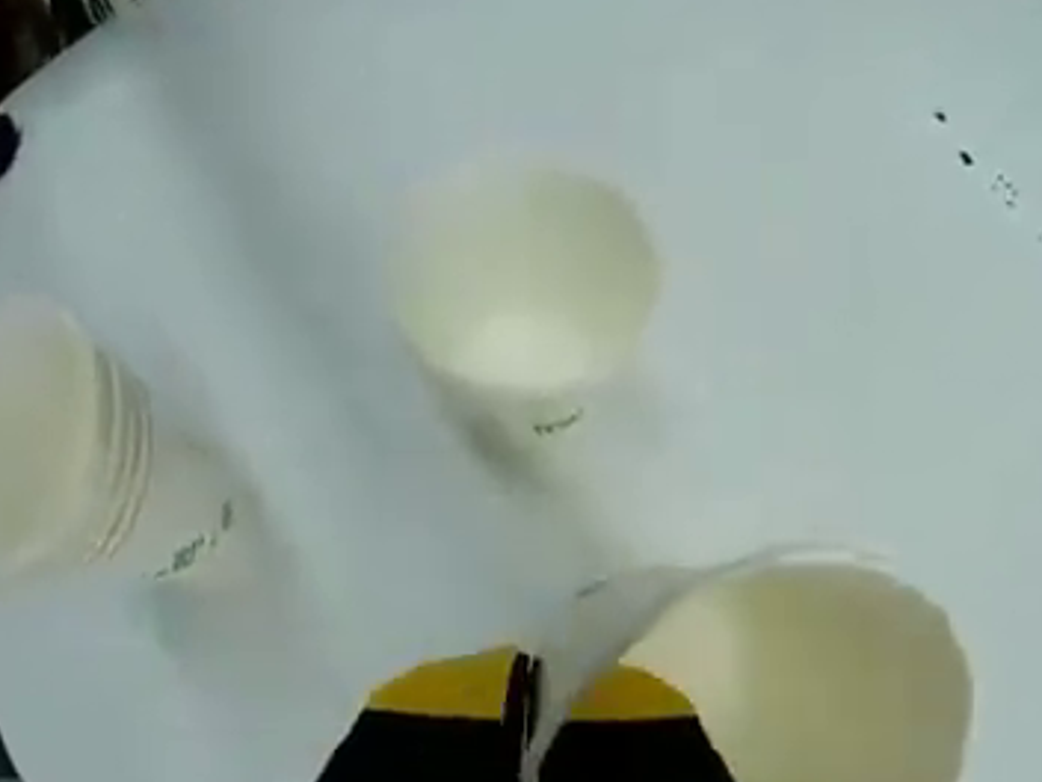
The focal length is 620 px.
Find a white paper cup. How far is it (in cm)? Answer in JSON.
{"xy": [528, 271], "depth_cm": 16.2}
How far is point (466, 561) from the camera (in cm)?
20.4
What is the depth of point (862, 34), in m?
0.330
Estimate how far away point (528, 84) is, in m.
0.298
